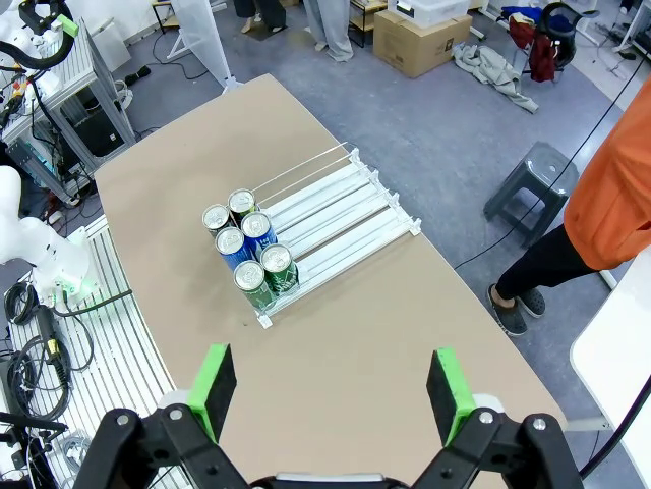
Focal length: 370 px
viewer distance to the point at [391, 144] (meters): 2.0
the point at [245, 273] depth value (meters): 0.6
estimated depth of the point at [215, 45] (meters): 1.8
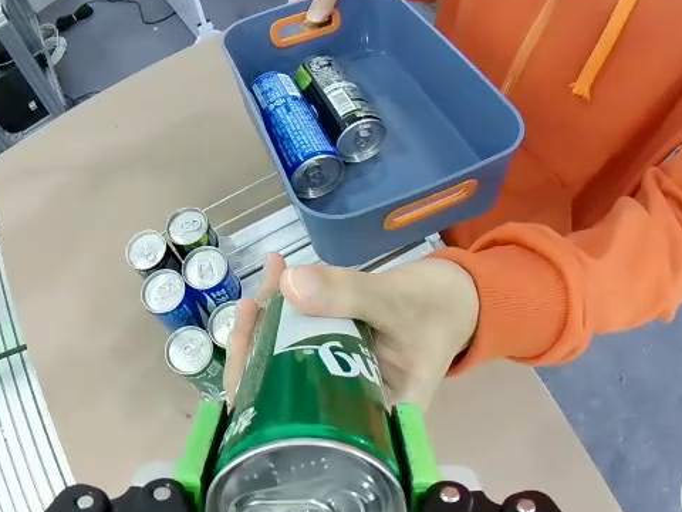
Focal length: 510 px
viewer distance to the point at [391, 160] (meters): 0.5
the point at [425, 131] depth value (meters): 0.5
estimated depth of the point at [614, 74] (meters): 0.4
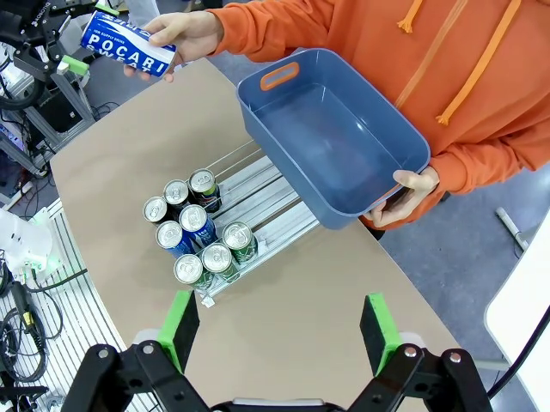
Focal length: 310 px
viewer distance to the point at [407, 178] (meters): 0.4
the point at [9, 255] depth value (meters): 0.7
estimated depth of the point at [357, 365] (meters): 0.6
